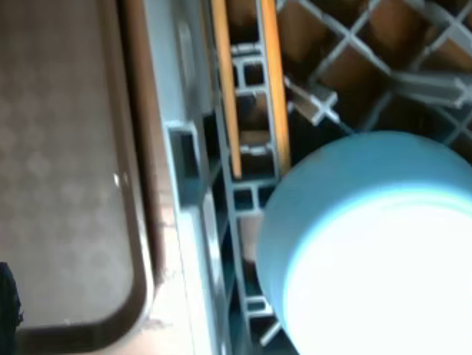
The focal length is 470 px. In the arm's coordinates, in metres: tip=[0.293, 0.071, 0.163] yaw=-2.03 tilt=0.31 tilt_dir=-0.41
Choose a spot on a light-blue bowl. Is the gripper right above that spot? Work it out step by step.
Light-blue bowl: pixel (392, 256)
Going straight down, the gripper lands at: (243, 163)
Gap right in the picture: about 0.057 m
Gap up in the picture: about -0.020 m
Picture right, in the arm's axes = (cos(yaw), sin(yaw)) = (cos(-2.03), sin(-2.03)) = (-0.443, -0.896)
Picture up, in the arm's axes = (-sin(yaw), cos(yaw)) = (0.896, -0.443)
Move = gap right * picture right + gap up * picture up = 0.057 * (-0.443, -0.896) + (-0.020) * (0.896, -0.443) = (-0.043, -0.042) m
New position = tip + move = (0.293, 0.071) + (-0.043, -0.042) = (0.250, 0.029) m
Length of the move = sqrt((-0.043)^2 + (-0.042)^2) = 0.060 m
Lined up (within 0.02 m)? 0.060 >= 0.02, so no
